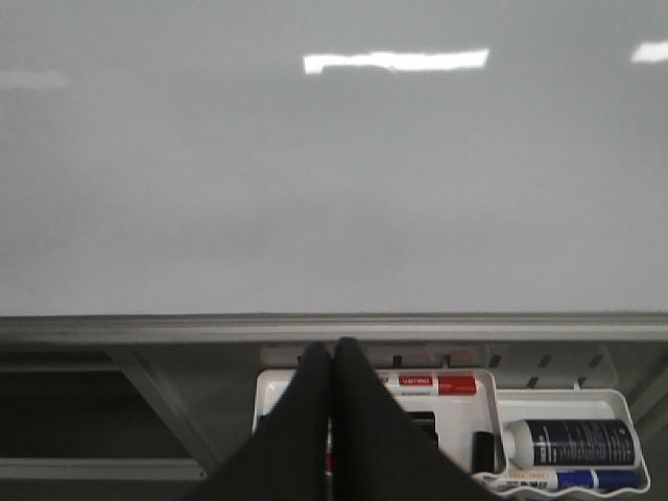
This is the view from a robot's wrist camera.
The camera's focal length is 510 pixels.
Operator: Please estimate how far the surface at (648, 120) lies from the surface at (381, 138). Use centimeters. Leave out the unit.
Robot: 13.1
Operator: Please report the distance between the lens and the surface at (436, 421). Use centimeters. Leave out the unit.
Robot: 42.3
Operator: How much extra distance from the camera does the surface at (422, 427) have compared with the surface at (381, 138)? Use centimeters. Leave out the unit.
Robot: 15.0
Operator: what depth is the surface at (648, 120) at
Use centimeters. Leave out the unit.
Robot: 25.5
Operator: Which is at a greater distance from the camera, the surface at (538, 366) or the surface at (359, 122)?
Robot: surface at (538, 366)
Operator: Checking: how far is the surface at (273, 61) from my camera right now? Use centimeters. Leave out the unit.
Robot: 25.3
